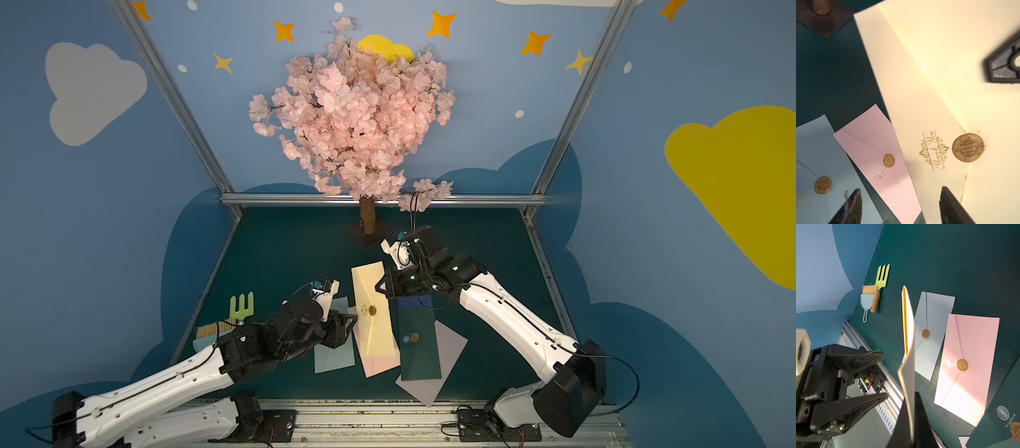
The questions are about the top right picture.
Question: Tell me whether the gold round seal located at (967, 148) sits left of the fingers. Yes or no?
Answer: no

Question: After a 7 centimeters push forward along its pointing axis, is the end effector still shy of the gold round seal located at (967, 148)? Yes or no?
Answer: no

